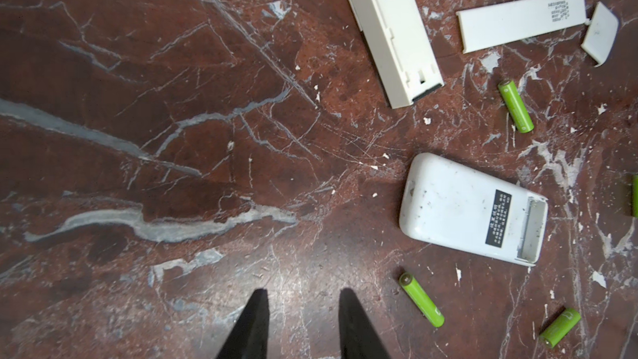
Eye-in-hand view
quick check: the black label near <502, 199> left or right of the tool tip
Right.
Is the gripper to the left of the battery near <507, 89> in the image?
Yes.
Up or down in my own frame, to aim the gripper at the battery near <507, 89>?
Up.
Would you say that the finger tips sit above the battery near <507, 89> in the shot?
No.
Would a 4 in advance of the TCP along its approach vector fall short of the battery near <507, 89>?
Yes.
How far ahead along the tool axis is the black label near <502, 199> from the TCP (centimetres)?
9.8 cm.
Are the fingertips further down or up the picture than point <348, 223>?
Down.
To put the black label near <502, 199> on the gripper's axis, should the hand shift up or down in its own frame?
Down.
